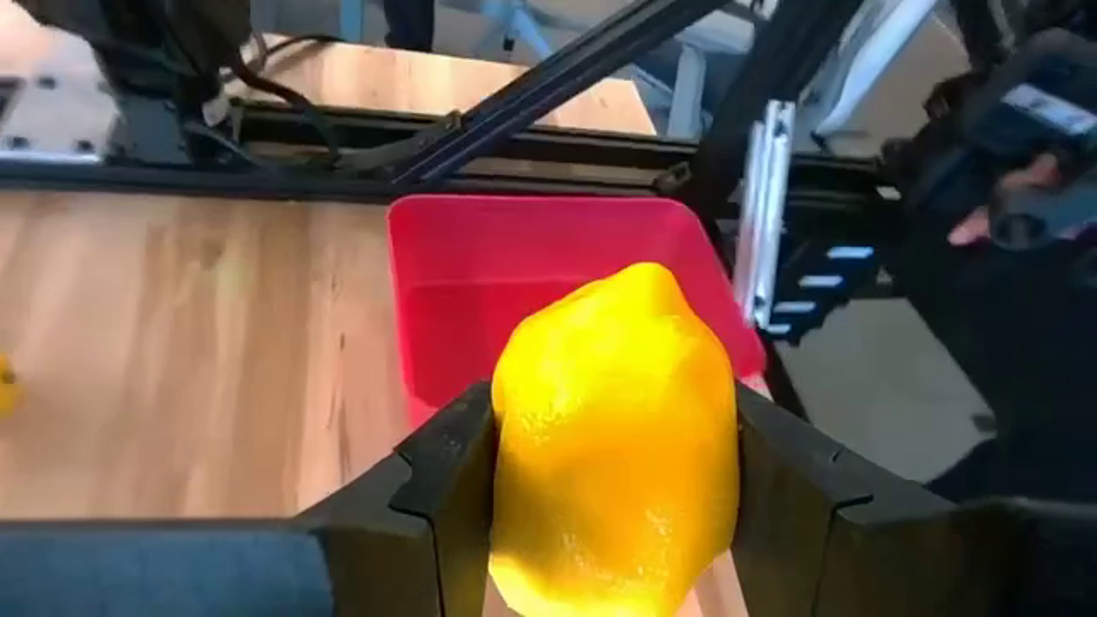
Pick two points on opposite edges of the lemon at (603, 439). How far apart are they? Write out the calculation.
Physical size ≈ 3.6 cm
Endpoints: (501, 439), (736, 439)
Apparent size = 736 − 501 = 235 px
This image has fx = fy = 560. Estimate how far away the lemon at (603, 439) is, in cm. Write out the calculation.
Depth = focal length × physical size / apparent size = 560 × 3.6 / 235 = 8.6 cm
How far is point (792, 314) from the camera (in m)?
0.474
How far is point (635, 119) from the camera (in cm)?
50.3
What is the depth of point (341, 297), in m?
0.326
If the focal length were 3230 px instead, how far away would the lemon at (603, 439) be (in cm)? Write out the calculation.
Depth = focal length × physical size / apparent size = 3230 × 3.6 / 235 = 49.5 cm
